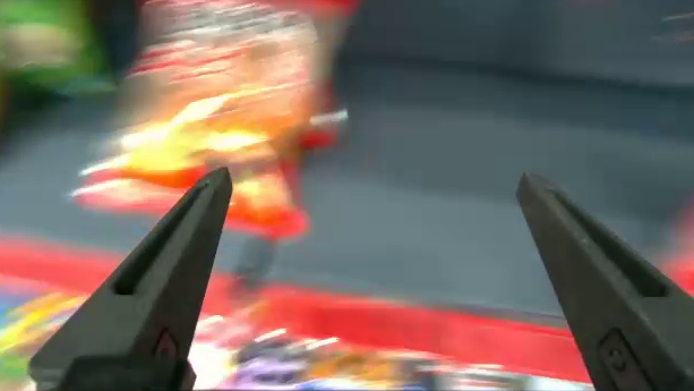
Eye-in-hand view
From this vantage point, how far off is the surface at x=404, y=302 in centimeters? Return JSON. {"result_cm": 25.4}
How far away does the surface at x=485, y=215 sit from the point where this was shot in centimeters? Return JSON. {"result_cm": 32.8}
how far away is the surface at x=683, y=101 from the camera in this shot
In centimeters, please. Return JSON. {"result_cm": 44.7}
Give me the direct distance from the surface at x=485, y=215 to the surface at x=404, y=302. In centimeters, please. Return JSON. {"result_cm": 12.5}
